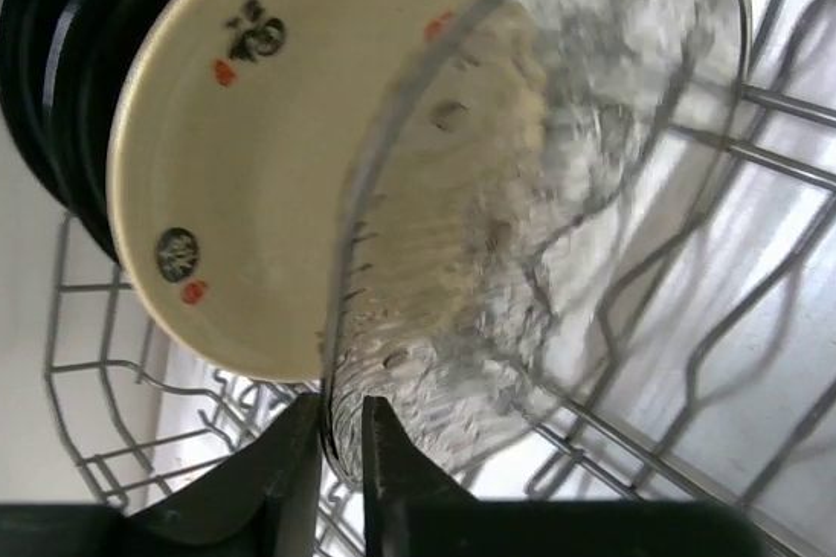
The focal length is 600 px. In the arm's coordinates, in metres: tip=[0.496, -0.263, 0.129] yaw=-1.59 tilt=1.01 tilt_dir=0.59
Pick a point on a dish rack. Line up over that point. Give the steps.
Dish rack: at (733, 408)
Going straight down, the gripper lands at: (408, 392)
Offset right in the image ≈ 0.062 m
Offset up in the image ≈ -0.011 m
Image right, in the arm's axes = (cos(yaw), sin(yaw)) = (cos(-1.59), sin(-1.59)) = (-0.019, -1.000)
Image up, in the arm's axes = (-sin(yaw), cos(yaw)) = (1.000, -0.019)
Move = offset right × image right + offset up × image up = 0.062 × (-0.019, -1.000) + (-0.011) × (1.000, -0.019) = (-0.012, -0.062) m
Goal = tip + move = (0.496, -0.263) + (-0.012, -0.062) = (0.484, -0.325) m
Length of the move = √((-0.012)² + (-0.062)²) = 0.063 m
Already lined up (within 0.02 m)? 0.063 ≥ 0.02, so no
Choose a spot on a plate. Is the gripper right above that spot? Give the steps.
Plate: at (264, 69)
Going straight down, the gripper lands at: (408, 392)
Offset right in the image ≈ -0.037 m
Offset up in the image ≈ 0.090 m
Image right, in the arm's axes = (cos(yaw), sin(yaw)) = (cos(-1.59), sin(-1.59)) = (-0.019, -1.000)
Image up, in the arm's axes = (-sin(yaw), cos(yaw)) = (1.000, -0.019)
Move = offset right × image right + offset up × image up = -0.037 × (-0.019, -1.000) + 0.090 × (1.000, -0.019) = (0.091, 0.035) m
Goal = tip + move = (0.496, -0.263) + (0.091, 0.035) = (0.587, -0.228) m
Length of the move = √(0.091² + 0.035²) = 0.097 m
Lined up (within 0.02 m)? 0.097 ≥ 0.02, so no
